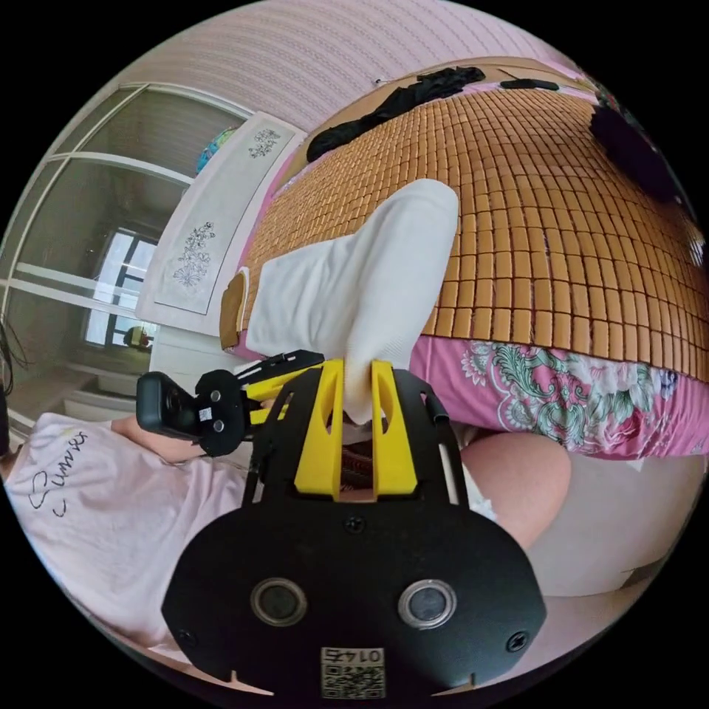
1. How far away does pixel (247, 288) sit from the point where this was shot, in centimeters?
87.3cm from the camera.
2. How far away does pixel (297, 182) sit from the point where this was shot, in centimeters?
Close to 84.4cm.
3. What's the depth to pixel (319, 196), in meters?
It's about 0.594m away.
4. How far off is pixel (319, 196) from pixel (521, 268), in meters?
Estimated: 0.701m.
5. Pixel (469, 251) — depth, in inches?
9.7in, roughly.
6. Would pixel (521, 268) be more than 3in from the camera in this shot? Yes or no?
Yes.
